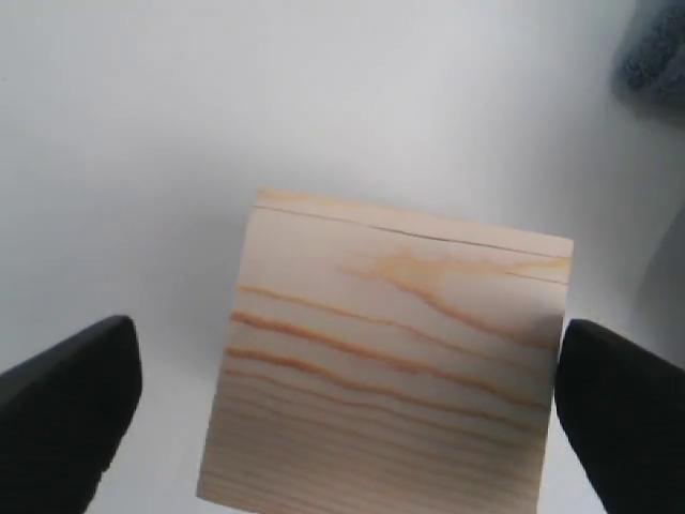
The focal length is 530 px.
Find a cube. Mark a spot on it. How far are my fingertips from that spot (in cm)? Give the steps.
Where the fingertips would meet: pixel (348, 383), depth ≈ 12.0 cm
Cube: pixel (396, 353), depth ≈ 11.3 cm
Forward = object depth - fingertip depth = 11.3 - 12.0 = -0.7 cm
Right of the fingertips ≈ 1.0 cm
Down from the fingertips ≈ -0.8 cm
Total distance = √(forward² + right² + down²) = √((-0.7)² + 1.0² + (-0.8)²) = 1.5 cm
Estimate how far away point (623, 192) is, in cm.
19.5
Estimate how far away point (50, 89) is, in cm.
22.7
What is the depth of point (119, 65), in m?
0.224
